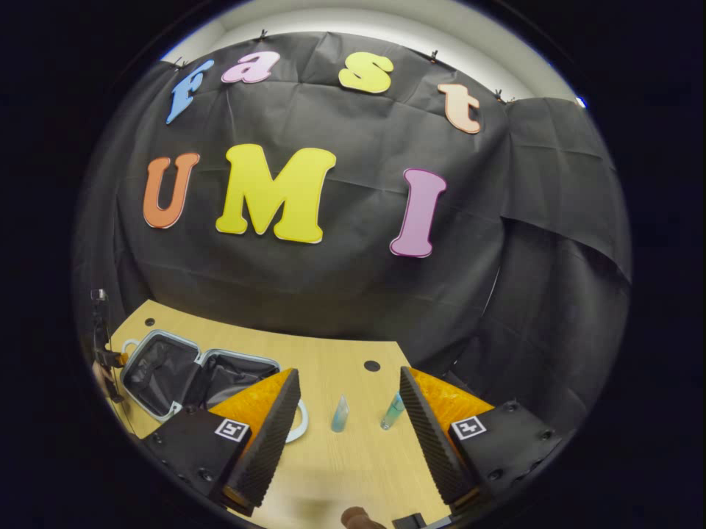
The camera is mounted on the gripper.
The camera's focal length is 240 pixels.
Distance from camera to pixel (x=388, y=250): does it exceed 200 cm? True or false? False.
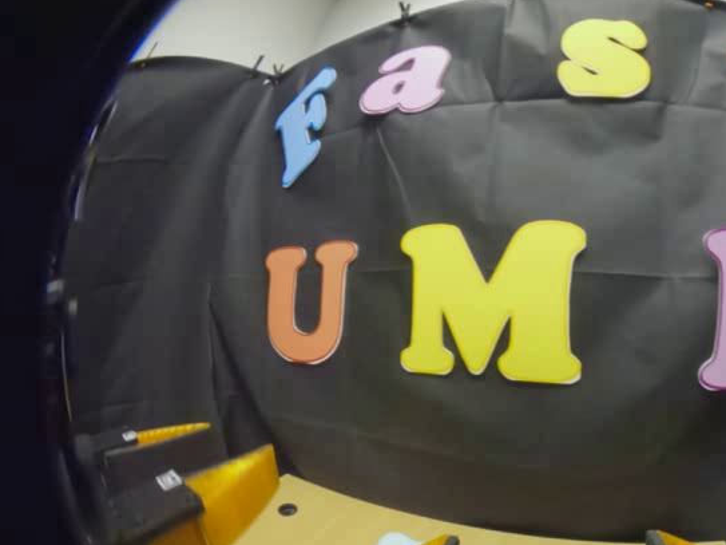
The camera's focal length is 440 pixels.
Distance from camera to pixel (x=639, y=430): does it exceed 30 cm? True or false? True.
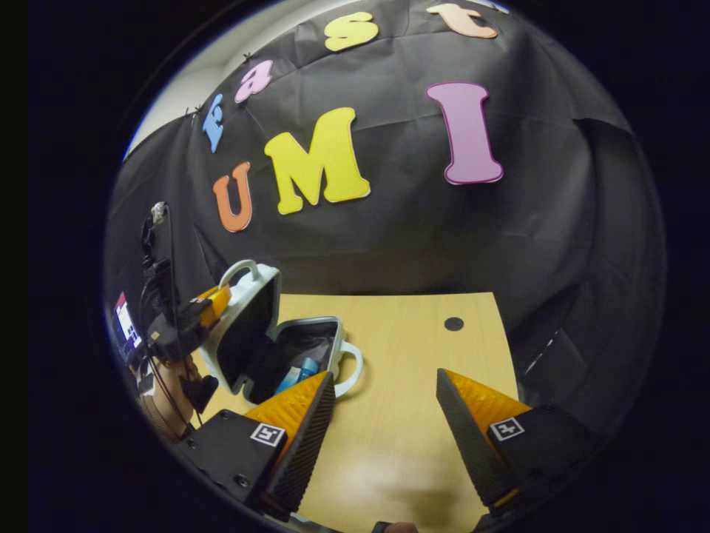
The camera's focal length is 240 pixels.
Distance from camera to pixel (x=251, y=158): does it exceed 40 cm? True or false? True.
